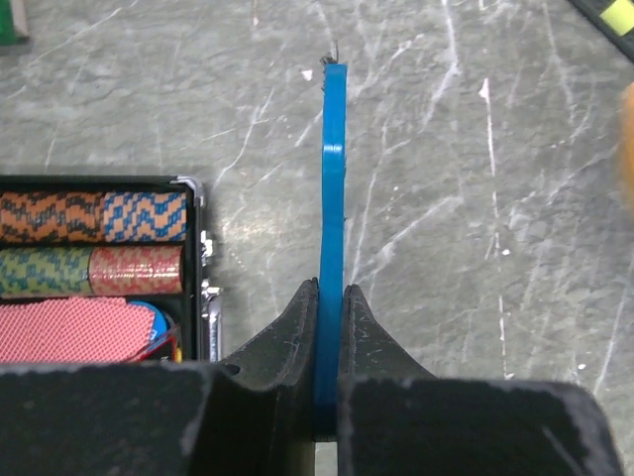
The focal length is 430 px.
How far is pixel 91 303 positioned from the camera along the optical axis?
1.178 ft

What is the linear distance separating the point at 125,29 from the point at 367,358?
1.376 ft

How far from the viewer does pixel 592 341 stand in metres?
0.413

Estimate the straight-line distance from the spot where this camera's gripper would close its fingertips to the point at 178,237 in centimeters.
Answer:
23.8

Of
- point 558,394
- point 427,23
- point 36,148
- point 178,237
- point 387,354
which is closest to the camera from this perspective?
point 558,394

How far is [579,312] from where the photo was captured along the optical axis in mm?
413

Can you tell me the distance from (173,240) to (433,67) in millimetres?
292

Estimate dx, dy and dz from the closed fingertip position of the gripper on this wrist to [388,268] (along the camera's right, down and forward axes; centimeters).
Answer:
(6.2, 1.0, 25.4)

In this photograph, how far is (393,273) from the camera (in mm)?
404

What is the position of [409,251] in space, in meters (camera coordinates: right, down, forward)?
(0.090, 0.013, 0.405)

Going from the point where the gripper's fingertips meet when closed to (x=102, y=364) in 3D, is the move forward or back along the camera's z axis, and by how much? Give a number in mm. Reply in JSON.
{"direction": "back", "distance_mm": 112}

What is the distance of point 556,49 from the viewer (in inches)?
16.65

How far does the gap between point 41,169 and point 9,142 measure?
0.034 metres

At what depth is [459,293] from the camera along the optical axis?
16.01 inches

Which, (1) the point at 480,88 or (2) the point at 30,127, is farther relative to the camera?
(1) the point at 480,88

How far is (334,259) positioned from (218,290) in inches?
9.98

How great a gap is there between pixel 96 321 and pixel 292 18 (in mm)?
319

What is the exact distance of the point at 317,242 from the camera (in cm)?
40.0

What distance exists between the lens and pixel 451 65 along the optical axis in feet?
1.362

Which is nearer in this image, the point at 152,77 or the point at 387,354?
the point at 387,354

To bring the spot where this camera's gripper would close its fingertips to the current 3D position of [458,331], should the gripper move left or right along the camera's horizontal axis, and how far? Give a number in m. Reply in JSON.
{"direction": "right", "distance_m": 0.131}

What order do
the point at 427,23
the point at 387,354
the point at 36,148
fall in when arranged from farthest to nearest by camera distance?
the point at 427,23 > the point at 36,148 > the point at 387,354

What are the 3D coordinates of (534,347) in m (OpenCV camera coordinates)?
(0.218, 0.110, 0.409)

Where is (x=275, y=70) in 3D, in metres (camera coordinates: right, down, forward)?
(-0.037, -0.156, 0.404)

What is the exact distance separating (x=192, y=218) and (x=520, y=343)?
1.083 feet

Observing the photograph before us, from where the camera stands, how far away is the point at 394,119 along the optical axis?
1.344ft
